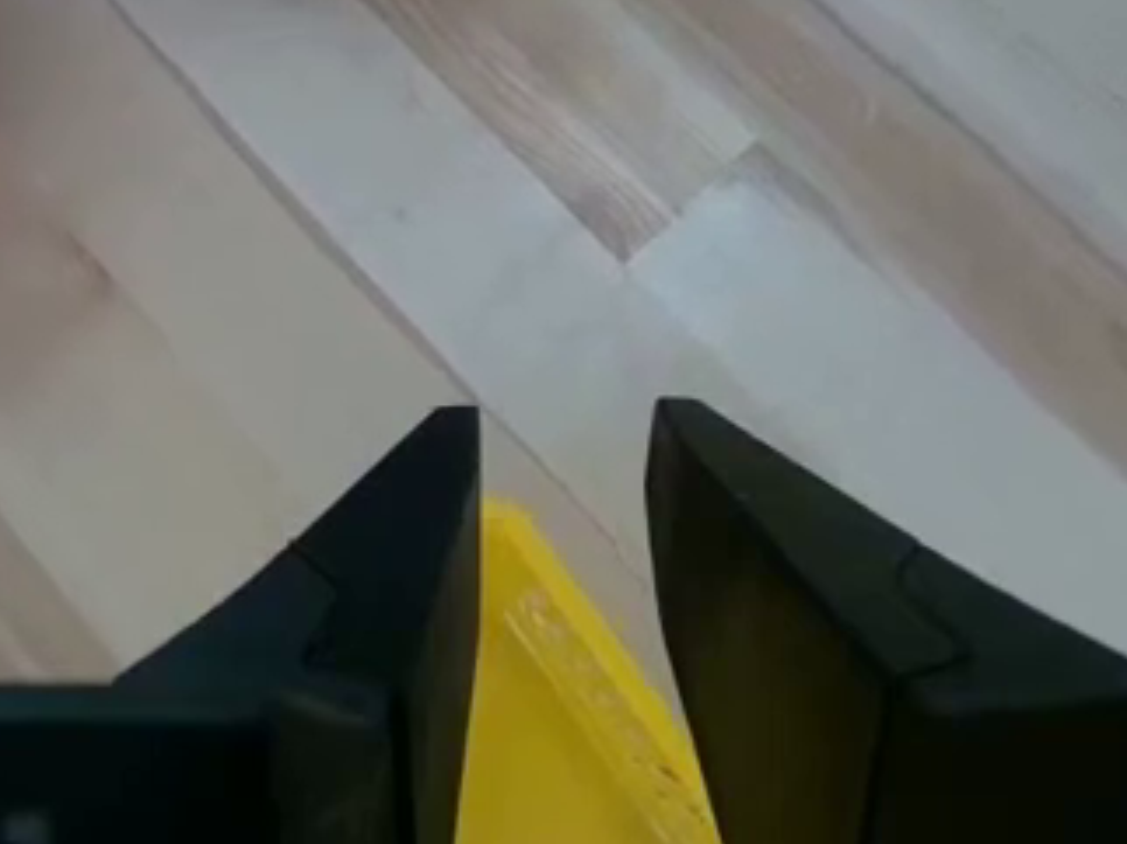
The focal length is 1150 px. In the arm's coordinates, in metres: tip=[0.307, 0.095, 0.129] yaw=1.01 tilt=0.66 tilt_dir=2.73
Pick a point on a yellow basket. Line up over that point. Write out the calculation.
Yellow basket: at (582, 789)
Going straight down, the gripper lands at: (578, 537)
Error right in the image ≈ 0.000 m
Error up in the image ≈ -0.049 m
Image right, in the arm's axes = (cos(yaw), sin(yaw)) = (cos(1.01), sin(1.01)) = (0.532, 0.847)
Image up, in the arm's axes = (-sin(yaw), cos(yaw)) = (-0.847, 0.532)
Move = error right * image right + error up * image up = 0.000 * (0.532, 0.847) + (-0.049) * (-0.847, 0.532) = (0.042, -0.026) m
Goal = tip + move = (0.307, 0.095) + (0.042, -0.026) = (0.349, 0.069) m
Length of the move = sqrt(0.042^2 + (-0.026)^2) = 0.049 m
Lined up before moving (within 0.02 m)? 0.049 >= 0.02, so no
